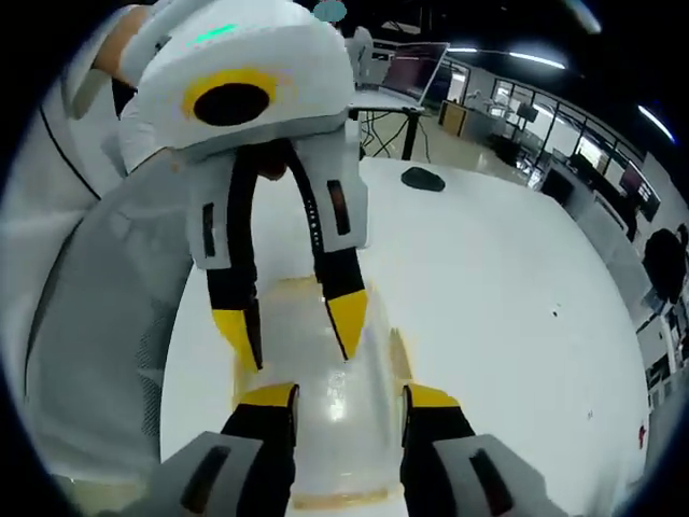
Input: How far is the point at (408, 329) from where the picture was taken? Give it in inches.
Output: 9.8 inches
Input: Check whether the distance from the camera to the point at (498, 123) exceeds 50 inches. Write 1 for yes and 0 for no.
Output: 1
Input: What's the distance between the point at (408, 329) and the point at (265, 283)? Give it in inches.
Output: 7.2 inches
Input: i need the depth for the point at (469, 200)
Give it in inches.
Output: 17.9 inches
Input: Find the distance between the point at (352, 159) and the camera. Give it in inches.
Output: 3.9 inches
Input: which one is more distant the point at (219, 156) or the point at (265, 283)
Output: The point at (265, 283)
